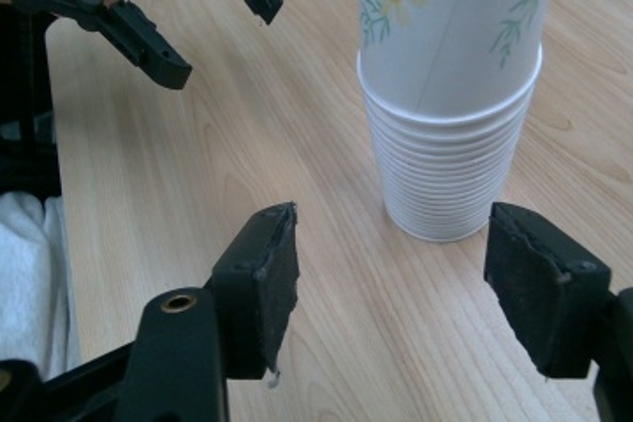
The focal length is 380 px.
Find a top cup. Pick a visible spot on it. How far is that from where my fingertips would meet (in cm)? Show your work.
Where the fingertips would meet: at (391, 232), depth ≈ 11.2 cm
Top cup: at (449, 50), depth ≈ 11.5 cm
Ahead = object depth - fingertip depth = 11.5 - 11.2 = 0.3 cm
Right of the fingertips ≈ 1.8 cm
Down from the fingertips ≈ -5.5 cm
Distance = sqrt(ahead^2 + right^2 + down^2) = sqrt(0.3^2 + 1.8^2 + (-5.5)^2) = 5.8 cm
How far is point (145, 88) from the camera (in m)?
0.34
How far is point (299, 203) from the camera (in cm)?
26.2
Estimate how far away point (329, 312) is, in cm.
22.4
